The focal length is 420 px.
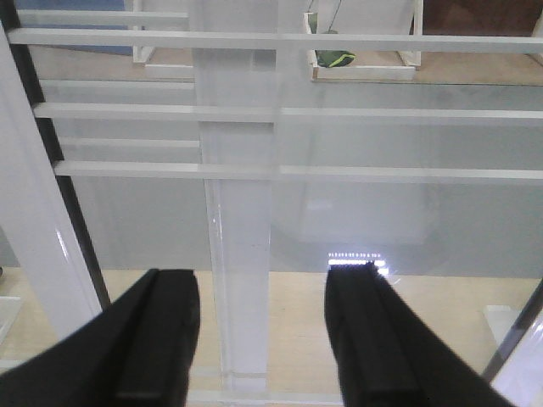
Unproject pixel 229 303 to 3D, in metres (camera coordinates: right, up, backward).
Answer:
(-0.051, -0.184, -0.660)

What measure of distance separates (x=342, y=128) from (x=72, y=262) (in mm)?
409

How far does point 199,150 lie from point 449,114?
0.258 metres

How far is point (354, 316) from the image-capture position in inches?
3.65

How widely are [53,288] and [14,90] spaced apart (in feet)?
1.001

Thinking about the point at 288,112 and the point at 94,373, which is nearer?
the point at 94,373

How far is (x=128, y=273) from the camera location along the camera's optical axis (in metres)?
0.551

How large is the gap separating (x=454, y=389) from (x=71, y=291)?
606mm

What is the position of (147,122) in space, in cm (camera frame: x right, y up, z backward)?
(-12.9, 7.0, -47.3)

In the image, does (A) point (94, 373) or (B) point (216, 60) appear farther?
(B) point (216, 60)

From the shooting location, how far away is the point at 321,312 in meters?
0.564

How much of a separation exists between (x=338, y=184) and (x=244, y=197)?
0.436ft

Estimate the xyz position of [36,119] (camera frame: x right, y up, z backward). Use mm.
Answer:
(-233, 67, -440)

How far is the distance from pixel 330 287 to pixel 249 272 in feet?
1.692

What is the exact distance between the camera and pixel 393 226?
0.470 metres

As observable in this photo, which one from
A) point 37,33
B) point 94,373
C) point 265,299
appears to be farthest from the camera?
point 265,299

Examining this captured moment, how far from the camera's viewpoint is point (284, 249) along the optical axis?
0.493 m

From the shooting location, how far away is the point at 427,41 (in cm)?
39.4

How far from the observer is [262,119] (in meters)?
0.440

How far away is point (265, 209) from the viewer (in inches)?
19.66

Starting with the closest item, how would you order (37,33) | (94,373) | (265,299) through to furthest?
(94,373) → (37,33) → (265,299)

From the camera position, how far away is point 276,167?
0.442 m

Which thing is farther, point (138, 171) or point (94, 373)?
point (138, 171)
